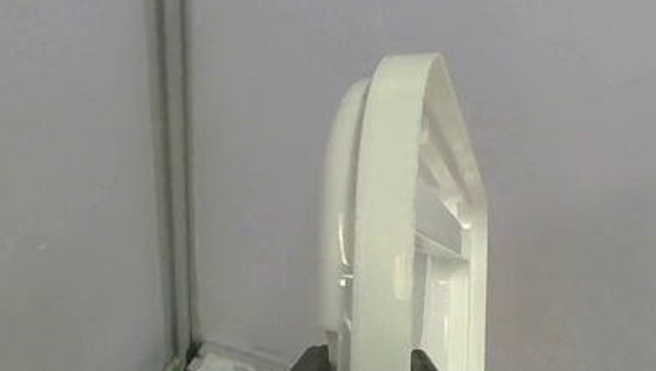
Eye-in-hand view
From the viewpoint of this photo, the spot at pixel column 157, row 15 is 0.669 m away.
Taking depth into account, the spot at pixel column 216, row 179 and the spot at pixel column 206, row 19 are 0.168 m apart.
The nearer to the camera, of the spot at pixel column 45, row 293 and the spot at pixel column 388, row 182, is the spot at pixel column 388, row 182.
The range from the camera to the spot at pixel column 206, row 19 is 0.679 m.
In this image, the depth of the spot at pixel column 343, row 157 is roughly 0.124 m.
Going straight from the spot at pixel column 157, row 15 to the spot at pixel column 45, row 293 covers 0.261 m.
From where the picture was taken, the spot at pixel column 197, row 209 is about 0.796 m away.
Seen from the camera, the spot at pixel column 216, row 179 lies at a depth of 0.767 m.
